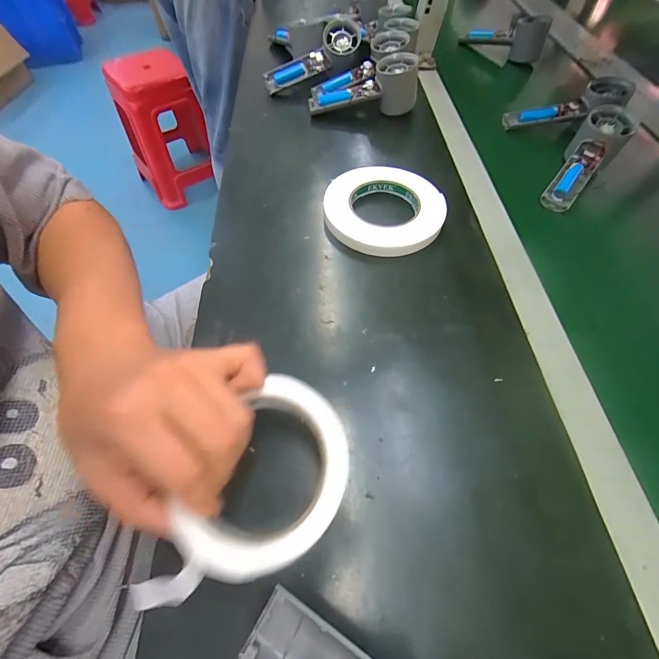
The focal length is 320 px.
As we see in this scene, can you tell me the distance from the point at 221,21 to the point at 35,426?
3.135 ft

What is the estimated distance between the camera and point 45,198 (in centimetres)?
28.0

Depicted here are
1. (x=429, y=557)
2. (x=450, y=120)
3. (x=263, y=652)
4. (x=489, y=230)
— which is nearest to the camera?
(x=263, y=652)

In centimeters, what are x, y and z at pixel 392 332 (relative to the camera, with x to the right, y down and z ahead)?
(5.9, 0.2, 30.0)

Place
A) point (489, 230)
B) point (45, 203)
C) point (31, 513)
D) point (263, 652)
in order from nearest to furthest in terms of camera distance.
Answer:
point (263, 652), point (31, 513), point (45, 203), point (489, 230)

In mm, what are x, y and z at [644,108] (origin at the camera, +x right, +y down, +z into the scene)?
(501, -351, 512)

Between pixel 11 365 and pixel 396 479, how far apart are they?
0.33 meters

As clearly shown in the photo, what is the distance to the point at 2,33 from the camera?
5.205 feet

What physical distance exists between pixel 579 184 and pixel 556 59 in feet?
1.21

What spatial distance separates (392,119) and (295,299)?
0.35 meters

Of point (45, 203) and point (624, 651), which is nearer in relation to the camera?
point (624, 651)

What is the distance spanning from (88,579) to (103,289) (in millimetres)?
244

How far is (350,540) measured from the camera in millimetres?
218

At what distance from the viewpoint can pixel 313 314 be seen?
0.31 metres

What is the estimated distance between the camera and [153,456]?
0.511 ft

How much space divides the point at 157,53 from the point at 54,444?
4.517 feet

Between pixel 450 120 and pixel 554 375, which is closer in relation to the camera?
pixel 554 375

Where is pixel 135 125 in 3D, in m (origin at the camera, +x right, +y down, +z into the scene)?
(-0.707, -0.744, 1.171)

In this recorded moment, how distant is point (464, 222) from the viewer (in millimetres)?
364

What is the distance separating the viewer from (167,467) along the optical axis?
0.16 meters

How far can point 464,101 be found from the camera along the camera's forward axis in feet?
2.27

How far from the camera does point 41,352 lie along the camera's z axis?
29.1 centimetres
